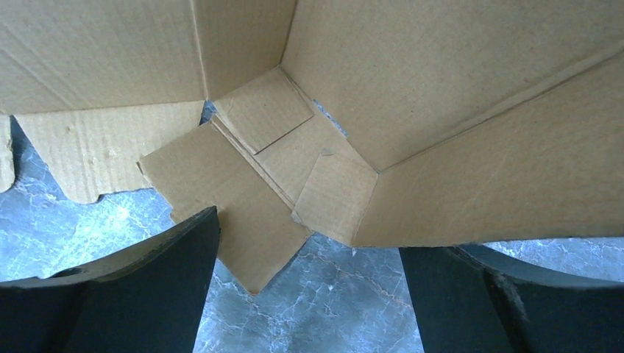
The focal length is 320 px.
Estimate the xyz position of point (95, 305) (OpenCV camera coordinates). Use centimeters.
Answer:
(-4.3, 2.6, 6.3)

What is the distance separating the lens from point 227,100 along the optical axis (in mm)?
182

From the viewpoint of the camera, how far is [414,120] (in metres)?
0.139

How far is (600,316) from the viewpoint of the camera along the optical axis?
0.048 m

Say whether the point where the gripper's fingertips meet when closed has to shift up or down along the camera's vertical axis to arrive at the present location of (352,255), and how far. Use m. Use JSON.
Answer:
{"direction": "down", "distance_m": 0.028}

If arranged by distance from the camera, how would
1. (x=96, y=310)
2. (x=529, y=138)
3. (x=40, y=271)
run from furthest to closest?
(x=40, y=271) > (x=529, y=138) > (x=96, y=310)

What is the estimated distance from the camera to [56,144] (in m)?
0.161

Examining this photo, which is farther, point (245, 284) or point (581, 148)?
point (245, 284)

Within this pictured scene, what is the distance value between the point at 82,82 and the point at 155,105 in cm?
3.8

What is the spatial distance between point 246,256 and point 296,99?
9.4 centimetres

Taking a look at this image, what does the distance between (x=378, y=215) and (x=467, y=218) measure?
70mm

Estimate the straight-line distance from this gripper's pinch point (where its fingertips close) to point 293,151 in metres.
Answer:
0.049

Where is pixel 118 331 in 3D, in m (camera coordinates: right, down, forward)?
(-0.043, 0.035, 0.071)

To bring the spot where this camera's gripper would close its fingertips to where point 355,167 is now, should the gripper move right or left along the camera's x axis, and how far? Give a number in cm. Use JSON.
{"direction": "right", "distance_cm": 2.8}

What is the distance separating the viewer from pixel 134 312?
3.05 inches

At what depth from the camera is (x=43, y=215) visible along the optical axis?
0.157 meters

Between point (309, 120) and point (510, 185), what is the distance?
124mm

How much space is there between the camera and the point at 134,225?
0.538 feet

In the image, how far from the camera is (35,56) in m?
0.117

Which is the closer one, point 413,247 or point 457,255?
point 457,255

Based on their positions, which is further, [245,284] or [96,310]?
[245,284]

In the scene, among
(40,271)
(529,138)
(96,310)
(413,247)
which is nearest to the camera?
(96,310)

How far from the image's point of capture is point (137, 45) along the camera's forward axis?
0.122 m

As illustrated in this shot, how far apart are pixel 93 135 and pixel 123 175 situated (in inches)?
1.02

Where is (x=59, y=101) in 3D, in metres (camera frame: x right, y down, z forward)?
(-0.121, -0.036, 0.151)

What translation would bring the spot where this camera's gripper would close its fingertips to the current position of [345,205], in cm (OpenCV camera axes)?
(2.2, 0.0, 3.6)

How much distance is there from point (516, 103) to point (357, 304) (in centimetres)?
13.0
